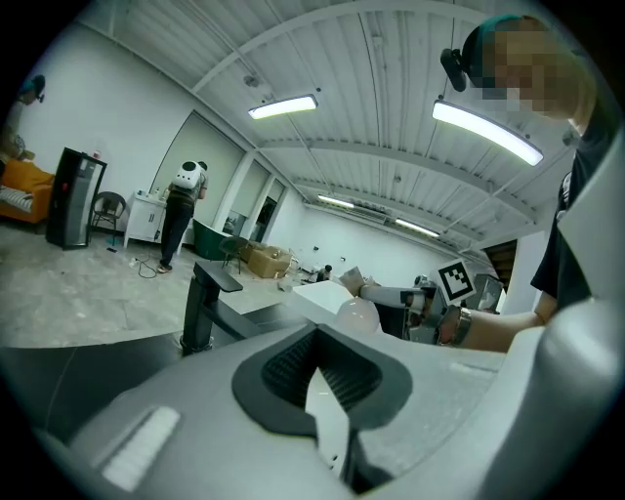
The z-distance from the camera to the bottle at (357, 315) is 0.23 meters.
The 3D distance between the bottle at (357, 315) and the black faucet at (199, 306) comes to 0.26 meters.
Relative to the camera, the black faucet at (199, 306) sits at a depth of 0.20 meters.
